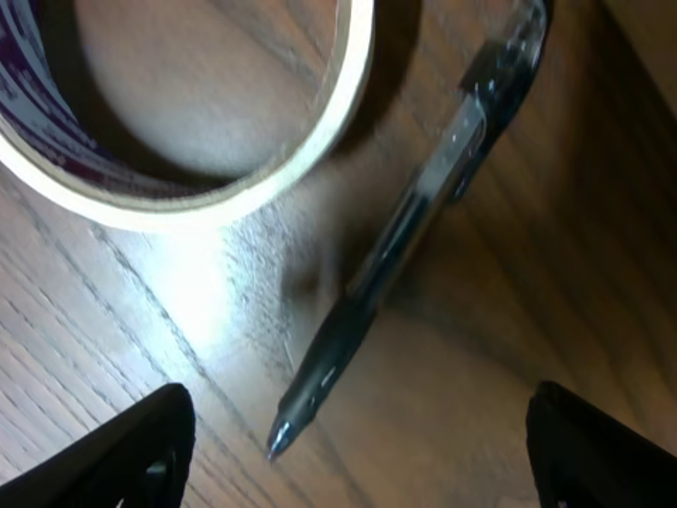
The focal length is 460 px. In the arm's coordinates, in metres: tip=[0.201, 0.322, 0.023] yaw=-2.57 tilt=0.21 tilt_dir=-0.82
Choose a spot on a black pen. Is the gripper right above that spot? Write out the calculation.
Black pen: pixel (497, 82)
Where the gripper would land: (361, 354)
Gap right in the image ≈ 0.030 m
Gap up in the image ≈ 0.070 m
Image right, in the arm's axes = (cos(yaw), sin(yaw)) = (cos(-2.57), sin(-2.57)) = (-0.841, -0.541)
Image up, in the arm's axes = (-sin(yaw), cos(yaw)) = (0.541, -0.841)
Move = gap right * image right + gap up * image up = 0.030 * (-0.841, -0.541) + 0.070 * (0.541, -0.841) = (0.013, -0.075) m
New position = tip + move = (0.201, 0.322) + (0.013, -0.075) = (0.214, 0.247) m
Distance to move = sqrt(0.013^2 + (-0.075)^2) = 0.076 m
Lined up (within 0.02 m)? 0.076 >= 0.02, so no
